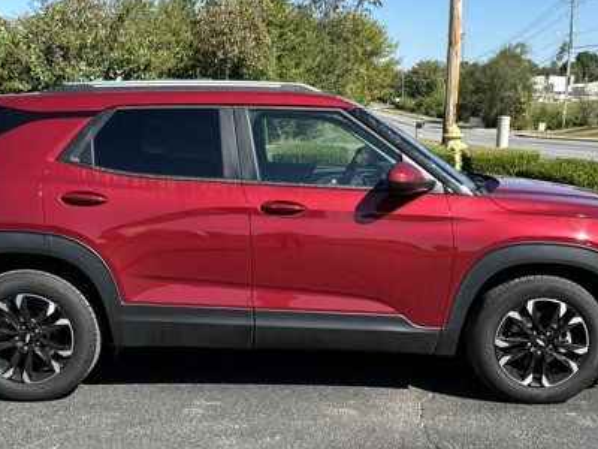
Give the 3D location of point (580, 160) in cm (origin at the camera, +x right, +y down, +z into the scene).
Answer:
(381, -86, 1043)

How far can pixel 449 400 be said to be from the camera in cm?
452

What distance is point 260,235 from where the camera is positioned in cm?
421

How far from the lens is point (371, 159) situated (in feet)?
14.3

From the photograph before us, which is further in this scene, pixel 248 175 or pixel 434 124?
pixel 434 124

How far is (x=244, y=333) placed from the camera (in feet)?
14.3

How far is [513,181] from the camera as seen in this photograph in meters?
4.97

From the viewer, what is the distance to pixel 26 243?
14.1 ft

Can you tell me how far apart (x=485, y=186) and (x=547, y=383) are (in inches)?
48.1

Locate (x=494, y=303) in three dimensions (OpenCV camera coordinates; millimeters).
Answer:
(1095, 441, 4290)

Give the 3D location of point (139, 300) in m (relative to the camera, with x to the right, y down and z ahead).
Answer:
(-0.91, 0.43, 4.35)

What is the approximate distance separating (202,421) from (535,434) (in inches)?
71.0

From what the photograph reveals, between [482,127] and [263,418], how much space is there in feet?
229

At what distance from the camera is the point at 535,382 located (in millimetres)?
4416

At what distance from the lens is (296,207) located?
422cm

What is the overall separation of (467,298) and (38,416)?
2503mm

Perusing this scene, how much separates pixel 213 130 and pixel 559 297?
2173 mm

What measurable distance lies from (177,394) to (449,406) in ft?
5.33

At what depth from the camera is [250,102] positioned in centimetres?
441

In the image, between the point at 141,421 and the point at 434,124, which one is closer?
the point at 141,421
